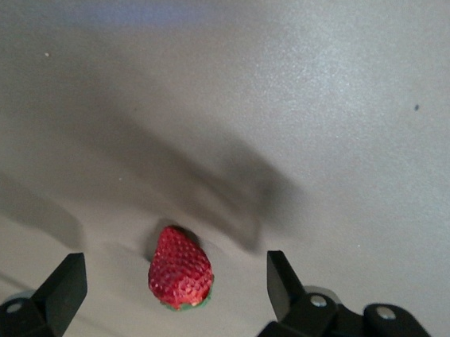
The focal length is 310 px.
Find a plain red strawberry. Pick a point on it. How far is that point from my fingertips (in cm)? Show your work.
Where the fingertips would meet: pixel (177, 259), depth ≈ 16.4 cm
Plain red strawberry: pixel (180, 276), depth ≈ 13.7 cm
Forward = object depth − fingertip depth = 13.7 − 16.4 = -2.7 cm
Right of the fingertips ≈ 0.3 cm
Down from the fingertips ≈ -0.2 cm
Distance = √(forward² + right² + down²) = √((-2.7)² + 0.3² + (-0.2)²) = 2.7 cm
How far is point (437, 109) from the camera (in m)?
0.130
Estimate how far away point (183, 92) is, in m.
0.131
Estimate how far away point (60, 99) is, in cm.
13.4
